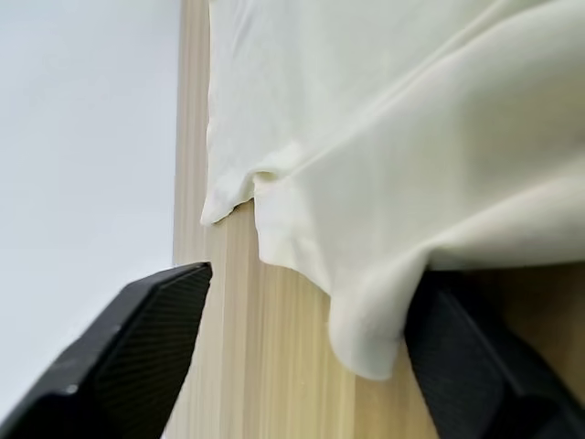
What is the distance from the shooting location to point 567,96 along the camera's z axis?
6.0 centimetres

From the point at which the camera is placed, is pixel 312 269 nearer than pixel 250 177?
Yes

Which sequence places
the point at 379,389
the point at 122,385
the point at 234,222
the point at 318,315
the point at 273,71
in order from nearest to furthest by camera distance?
the point at 122,385 → the point at 379,389 → the point at 318,315 → the point at 273,71 → the point at 234,222

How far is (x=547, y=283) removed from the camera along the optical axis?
0.07 metres

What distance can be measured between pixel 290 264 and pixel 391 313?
80 millimetres

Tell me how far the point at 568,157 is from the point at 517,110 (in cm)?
1.6

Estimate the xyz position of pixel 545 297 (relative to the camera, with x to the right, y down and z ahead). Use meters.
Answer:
(0.061, 0.015, 0.068)

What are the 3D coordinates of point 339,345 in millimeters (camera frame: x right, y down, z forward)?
(13, 32, 83)

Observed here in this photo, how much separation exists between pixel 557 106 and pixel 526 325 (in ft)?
0.17

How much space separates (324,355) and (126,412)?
87mm

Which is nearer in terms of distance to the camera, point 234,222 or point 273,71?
point 273,71

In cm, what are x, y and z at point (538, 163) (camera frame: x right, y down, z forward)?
(5.8, -1.8, 6.7)

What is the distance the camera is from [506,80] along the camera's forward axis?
0.217 ft

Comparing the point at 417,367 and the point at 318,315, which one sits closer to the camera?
the point at 417,367

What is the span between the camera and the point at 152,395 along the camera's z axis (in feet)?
0.21

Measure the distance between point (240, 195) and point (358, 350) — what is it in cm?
16.1

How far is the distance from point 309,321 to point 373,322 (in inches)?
2.73

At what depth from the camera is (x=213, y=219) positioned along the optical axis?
280 millimetres

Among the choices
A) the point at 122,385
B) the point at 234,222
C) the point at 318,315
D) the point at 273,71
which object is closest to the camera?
the point at 122,385

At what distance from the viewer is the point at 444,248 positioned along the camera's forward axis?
0.212ft

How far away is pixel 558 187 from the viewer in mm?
61

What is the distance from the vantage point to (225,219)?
25.7 centimetres

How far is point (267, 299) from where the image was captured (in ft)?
0.58
